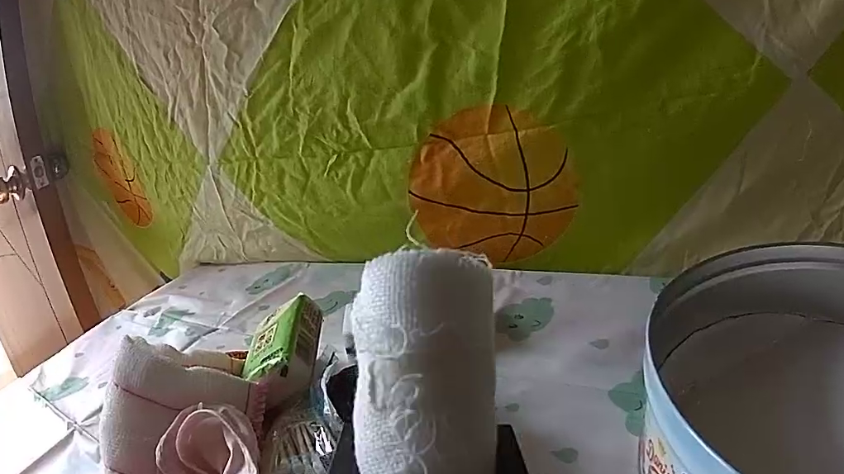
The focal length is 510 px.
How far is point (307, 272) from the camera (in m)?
0.563
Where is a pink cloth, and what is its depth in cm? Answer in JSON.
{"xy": [207, 454], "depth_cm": 23.3}
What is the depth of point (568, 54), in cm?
32.0
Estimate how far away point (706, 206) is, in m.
0.356
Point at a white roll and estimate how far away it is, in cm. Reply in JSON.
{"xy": [423, 309], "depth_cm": 9.8}
